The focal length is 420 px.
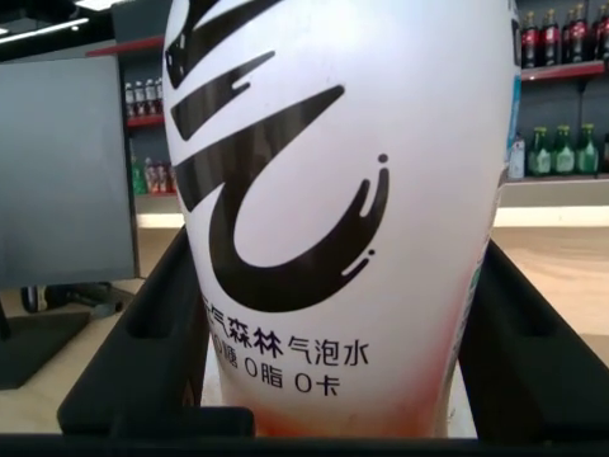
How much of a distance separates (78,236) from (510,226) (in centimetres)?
56.0

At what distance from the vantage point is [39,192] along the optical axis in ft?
1.793

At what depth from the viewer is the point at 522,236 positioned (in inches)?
20.50

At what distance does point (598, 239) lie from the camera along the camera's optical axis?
49.8 cm

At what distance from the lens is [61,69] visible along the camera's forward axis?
54.2cm

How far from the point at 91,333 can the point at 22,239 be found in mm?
176

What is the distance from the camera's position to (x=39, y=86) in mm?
544

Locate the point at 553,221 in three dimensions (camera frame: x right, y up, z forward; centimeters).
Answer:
(30.2, 0.8, 50.5)

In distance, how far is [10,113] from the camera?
0.547m

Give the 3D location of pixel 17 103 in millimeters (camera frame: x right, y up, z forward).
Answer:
(-387, 169, 546)

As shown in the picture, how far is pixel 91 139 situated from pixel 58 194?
8.8cm

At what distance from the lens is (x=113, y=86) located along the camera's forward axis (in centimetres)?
53.7

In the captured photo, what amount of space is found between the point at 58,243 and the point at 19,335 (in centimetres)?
19.6

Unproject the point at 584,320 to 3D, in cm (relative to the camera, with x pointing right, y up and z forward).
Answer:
(35.2, -11.6, 52.4)

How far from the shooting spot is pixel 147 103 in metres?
1.957

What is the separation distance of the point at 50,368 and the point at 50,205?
22.0 centimetres

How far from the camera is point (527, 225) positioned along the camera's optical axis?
1.692ft
